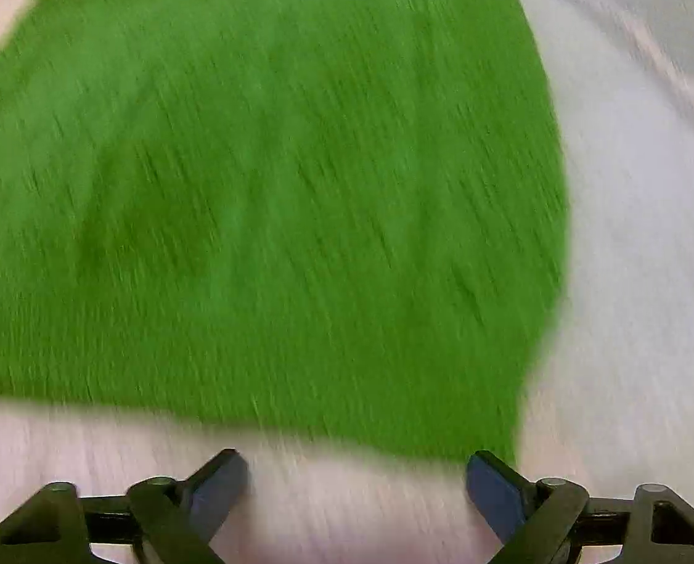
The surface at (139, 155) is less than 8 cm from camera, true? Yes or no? no
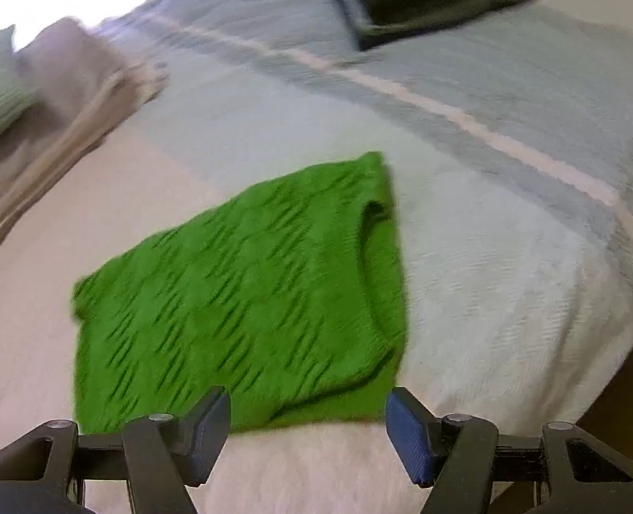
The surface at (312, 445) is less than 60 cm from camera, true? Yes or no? yes
